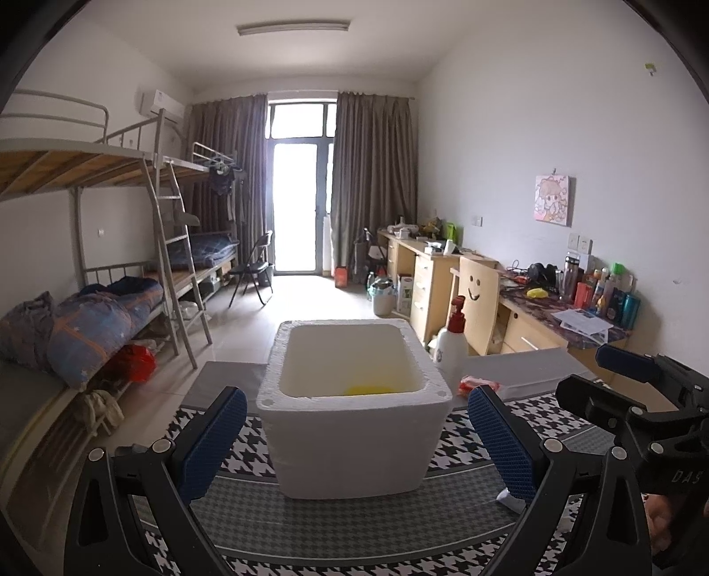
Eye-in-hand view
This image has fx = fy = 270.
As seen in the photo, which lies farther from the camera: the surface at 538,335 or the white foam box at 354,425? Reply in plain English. That would be the surface at 538,335.
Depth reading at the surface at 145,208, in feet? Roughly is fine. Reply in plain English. Depth: 8ft.
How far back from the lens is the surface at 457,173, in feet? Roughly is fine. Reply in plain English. Roughly 8ft.
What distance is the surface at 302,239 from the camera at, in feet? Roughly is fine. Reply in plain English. 12ft from the camera.
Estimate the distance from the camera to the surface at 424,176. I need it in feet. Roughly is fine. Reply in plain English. It's roughly 11ft from the lens.
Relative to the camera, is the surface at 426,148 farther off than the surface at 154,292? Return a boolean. True
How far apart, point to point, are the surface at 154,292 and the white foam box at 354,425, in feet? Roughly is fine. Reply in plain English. My estimate is 6ft.
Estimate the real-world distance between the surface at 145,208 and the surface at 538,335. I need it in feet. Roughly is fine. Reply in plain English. Estimated: 12ft.
